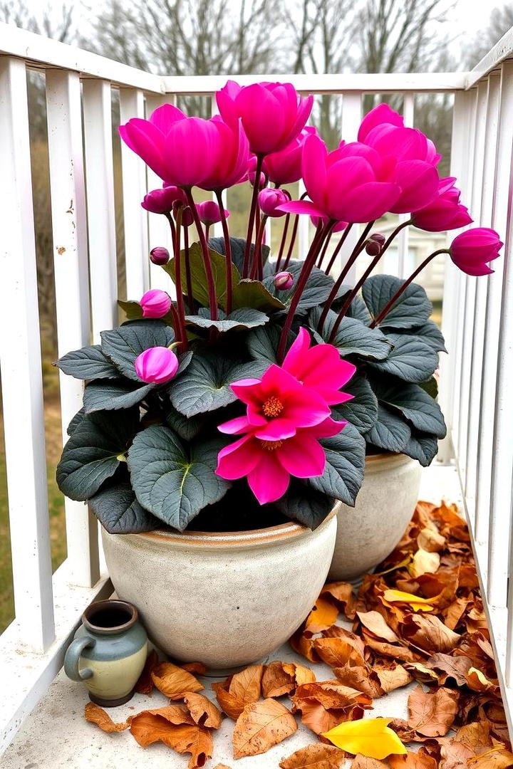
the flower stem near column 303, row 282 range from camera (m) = 1.6
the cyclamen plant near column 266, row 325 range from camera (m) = 1.7
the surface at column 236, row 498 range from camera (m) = 1.7
